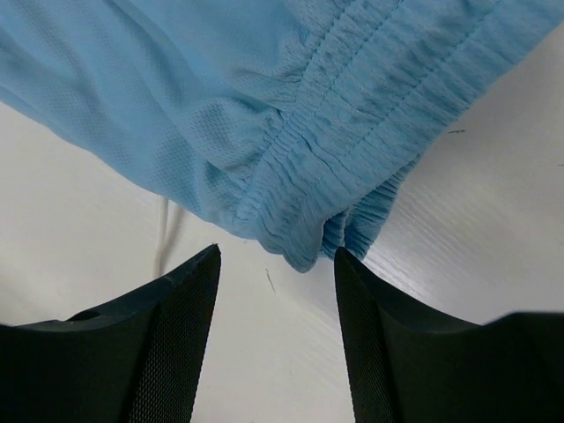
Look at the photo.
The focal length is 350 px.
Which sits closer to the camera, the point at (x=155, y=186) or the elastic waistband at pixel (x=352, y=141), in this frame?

The elastic waistband at pixel (x=352, y=141), I think.

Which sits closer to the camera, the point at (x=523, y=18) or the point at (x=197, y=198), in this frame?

The point at (x=523, y=18), I think.

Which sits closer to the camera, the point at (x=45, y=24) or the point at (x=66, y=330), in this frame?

The point at (x=66, y=330), I think.

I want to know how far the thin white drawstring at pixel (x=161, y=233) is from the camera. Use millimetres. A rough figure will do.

It's 225 millimeters away.

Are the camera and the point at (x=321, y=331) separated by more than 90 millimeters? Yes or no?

Yes

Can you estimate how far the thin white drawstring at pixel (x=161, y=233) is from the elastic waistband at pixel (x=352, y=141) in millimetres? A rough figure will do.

My estimate is 144 millimeters.

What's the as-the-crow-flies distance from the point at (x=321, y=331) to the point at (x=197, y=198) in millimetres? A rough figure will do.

Roughly 117 millimeters in a straight line.

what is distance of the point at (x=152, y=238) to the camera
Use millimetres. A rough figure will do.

Maybe 231 millimeters.

